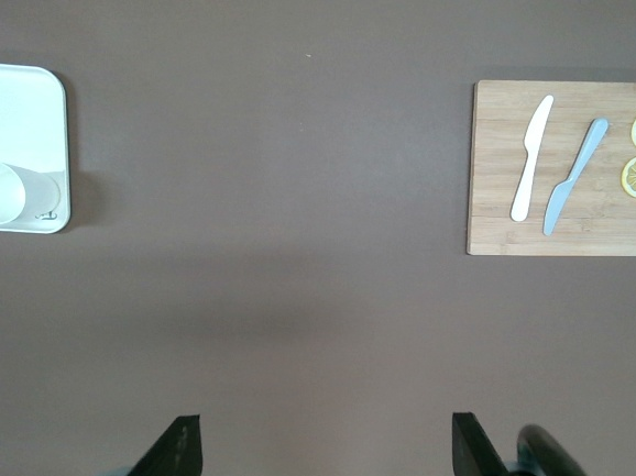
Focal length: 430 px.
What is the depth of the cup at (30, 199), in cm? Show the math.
Actual span ≈ 6.2 cm
Endpoints: (30, 170), (30, 220)
Apparent span = 220 - 170 = 50 px
Depth = focal length × actual span / apparent span = 430 × 6.2 / 50 = 53.3 cm
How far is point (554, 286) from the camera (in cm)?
63.2
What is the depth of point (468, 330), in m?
0.639
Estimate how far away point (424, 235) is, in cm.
61.6
